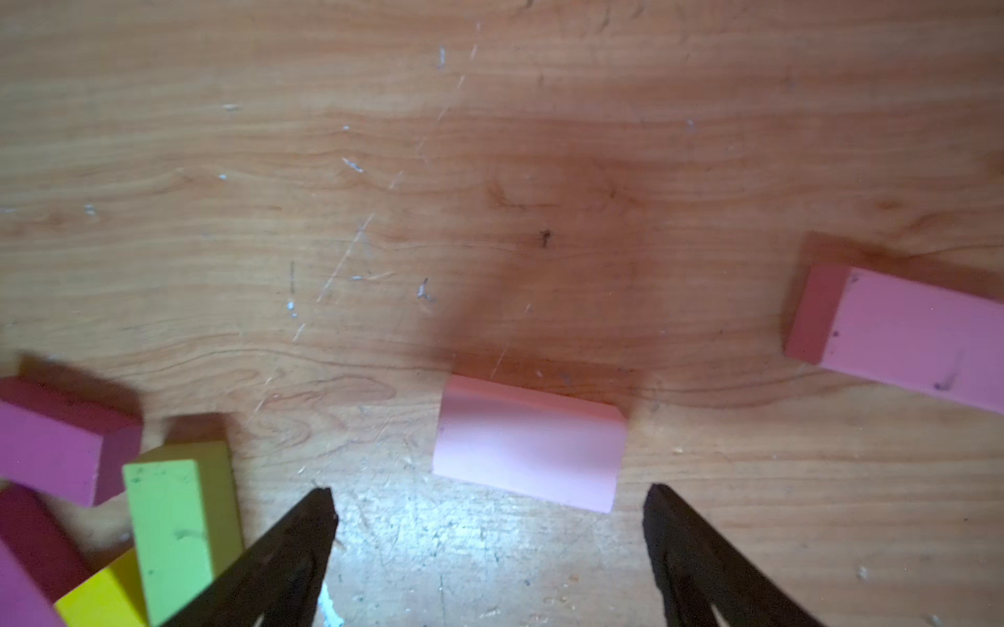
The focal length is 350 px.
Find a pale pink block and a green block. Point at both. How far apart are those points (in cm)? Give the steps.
Pale pink block: at (531, 442), depth: about 11.2 cm
Green block: at (179, 479), depth: about 12.9 cm
Difference in the image plane: about 12.9 cm
Depth difference = 12.9 - 11.2 = 1.7 cm
Straight-line distance = sqrt(difference in the image plane^2 + depth difference^2) = sqrt(12.9^2 + 1.7^2) = 13.0 cm
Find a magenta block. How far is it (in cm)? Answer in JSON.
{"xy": [95, 432], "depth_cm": 13.3}
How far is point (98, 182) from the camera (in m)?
0.14
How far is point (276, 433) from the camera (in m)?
0.14
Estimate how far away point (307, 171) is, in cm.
13.3
